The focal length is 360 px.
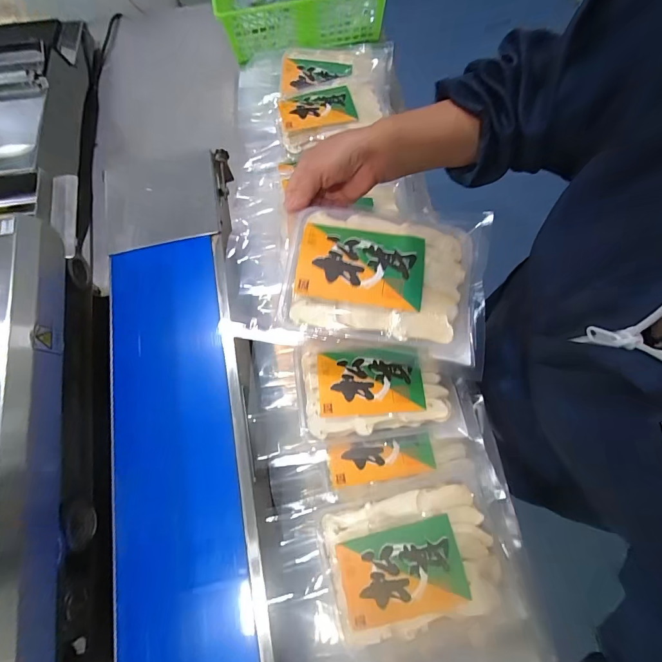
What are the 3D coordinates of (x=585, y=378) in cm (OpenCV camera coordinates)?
(16.8, 3.2, 23.9)

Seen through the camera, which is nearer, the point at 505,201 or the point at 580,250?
the point at 580,250

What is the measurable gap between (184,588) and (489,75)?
66.7 centimetres

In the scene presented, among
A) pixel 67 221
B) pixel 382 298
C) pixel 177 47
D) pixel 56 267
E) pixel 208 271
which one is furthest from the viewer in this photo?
pixel 177 47

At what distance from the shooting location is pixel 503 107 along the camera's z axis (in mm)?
329

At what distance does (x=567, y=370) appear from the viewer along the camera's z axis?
258mm

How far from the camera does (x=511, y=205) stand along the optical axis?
1.650 feet

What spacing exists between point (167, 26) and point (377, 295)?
37.69 inches

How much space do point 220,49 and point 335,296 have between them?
0.918m

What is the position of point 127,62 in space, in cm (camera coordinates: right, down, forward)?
(-48.3, -63.8, 86.1)

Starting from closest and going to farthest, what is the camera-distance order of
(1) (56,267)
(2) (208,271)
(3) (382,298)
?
(3) (382,298), (1) (56,267), (2) (208,271)

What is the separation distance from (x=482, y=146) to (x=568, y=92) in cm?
7.7

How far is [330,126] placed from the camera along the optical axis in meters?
0.574

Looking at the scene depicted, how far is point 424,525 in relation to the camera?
14.56 inches

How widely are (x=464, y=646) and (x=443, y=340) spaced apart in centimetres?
31.6

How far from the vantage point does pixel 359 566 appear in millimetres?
354

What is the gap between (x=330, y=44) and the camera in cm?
77.1

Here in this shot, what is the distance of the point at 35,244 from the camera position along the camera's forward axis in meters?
0.387

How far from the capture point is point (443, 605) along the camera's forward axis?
348mm

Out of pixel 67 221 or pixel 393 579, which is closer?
pixel 393 579

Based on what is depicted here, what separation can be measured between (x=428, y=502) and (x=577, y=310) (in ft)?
0.819

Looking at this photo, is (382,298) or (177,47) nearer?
(382,298)

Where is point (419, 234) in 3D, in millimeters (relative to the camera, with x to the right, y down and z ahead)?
(89, -98, 364)
